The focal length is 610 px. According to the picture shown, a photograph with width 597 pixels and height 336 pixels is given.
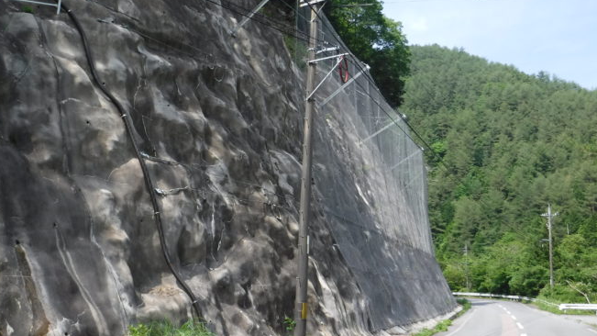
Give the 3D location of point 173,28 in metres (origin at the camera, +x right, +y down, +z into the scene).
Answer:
(-2.97, -3.31, 14.65)

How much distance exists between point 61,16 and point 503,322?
22913 mm

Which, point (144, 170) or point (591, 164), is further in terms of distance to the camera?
point (591, 164)

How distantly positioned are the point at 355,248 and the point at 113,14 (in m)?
12.4

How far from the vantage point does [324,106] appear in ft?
86.7

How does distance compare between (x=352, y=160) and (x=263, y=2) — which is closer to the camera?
(x=263, y=2)

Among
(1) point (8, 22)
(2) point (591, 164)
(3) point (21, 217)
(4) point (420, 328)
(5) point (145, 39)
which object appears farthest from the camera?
(4) point (420, 328)

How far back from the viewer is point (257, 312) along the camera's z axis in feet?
43.0

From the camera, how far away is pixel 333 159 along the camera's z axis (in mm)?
23808

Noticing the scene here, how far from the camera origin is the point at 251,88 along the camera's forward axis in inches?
682

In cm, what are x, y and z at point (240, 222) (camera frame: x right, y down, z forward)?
(-131, 124, 1388)

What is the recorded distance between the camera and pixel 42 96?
10.1m

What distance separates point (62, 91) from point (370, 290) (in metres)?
13.7

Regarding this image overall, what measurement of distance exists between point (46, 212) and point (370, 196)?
2018 centimetres

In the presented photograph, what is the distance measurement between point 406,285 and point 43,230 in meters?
21.2

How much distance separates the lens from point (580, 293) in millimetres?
49110

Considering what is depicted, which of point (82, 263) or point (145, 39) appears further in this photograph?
point (145, 39)

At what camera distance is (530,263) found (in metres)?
62.8

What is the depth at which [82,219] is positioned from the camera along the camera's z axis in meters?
9.72

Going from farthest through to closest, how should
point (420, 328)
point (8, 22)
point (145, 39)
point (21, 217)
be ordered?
point (420, 328) > point (145, 39) > point (8, 22) > point (21, 217)

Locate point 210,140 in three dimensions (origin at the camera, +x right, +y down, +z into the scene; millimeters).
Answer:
(-2029, -624, 14165)

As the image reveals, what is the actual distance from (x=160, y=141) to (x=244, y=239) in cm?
291

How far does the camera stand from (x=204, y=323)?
11.0 meters
